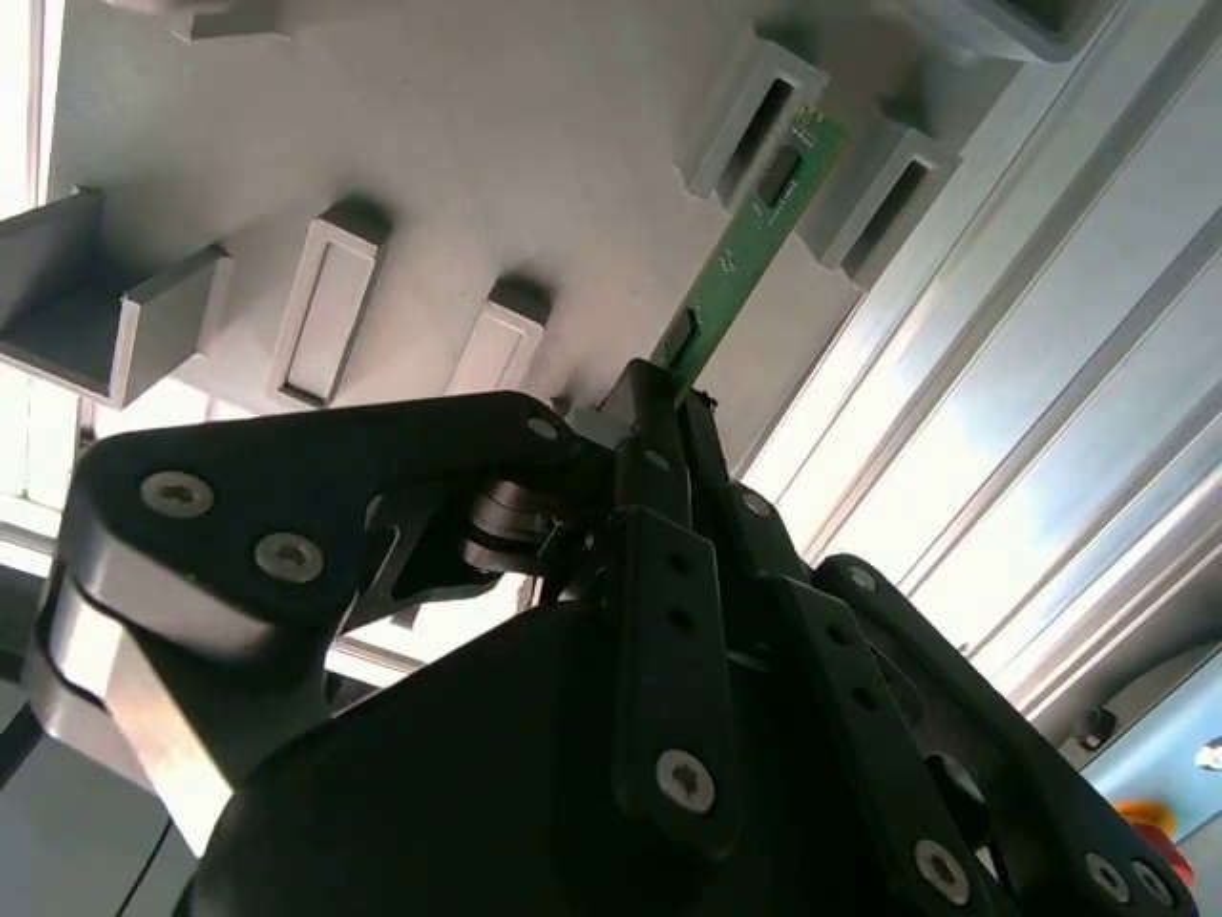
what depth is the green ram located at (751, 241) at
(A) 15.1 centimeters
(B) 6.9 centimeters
(A) 15.1 centimeters
